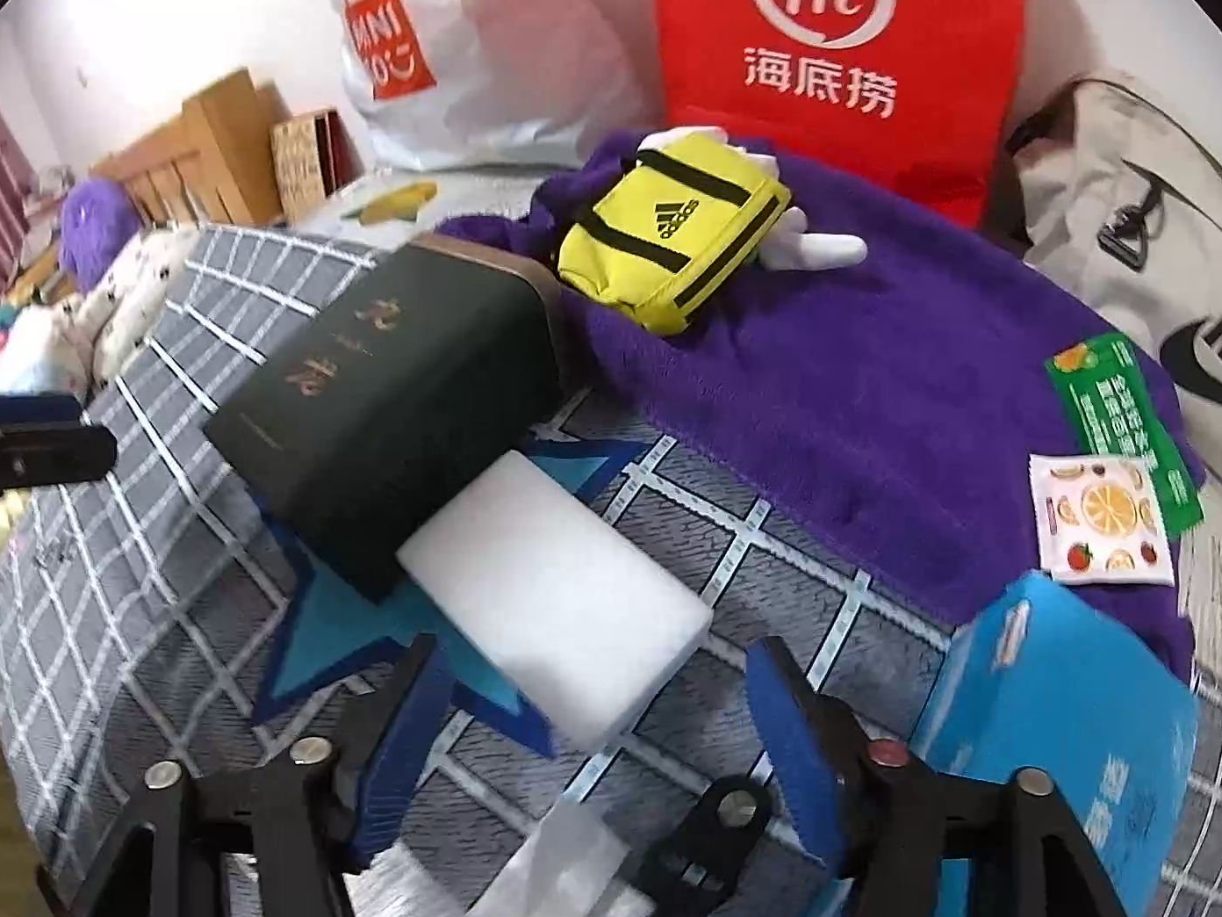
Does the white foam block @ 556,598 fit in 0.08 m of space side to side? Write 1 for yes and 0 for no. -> 1
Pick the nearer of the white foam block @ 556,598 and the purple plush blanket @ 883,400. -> white foam block
